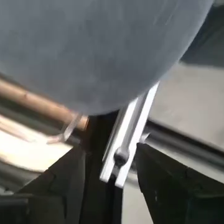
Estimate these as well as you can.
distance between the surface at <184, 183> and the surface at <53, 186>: 4.1 cm
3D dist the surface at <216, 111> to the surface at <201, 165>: 111.0 cm
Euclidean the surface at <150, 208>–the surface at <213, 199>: 4.2 cm
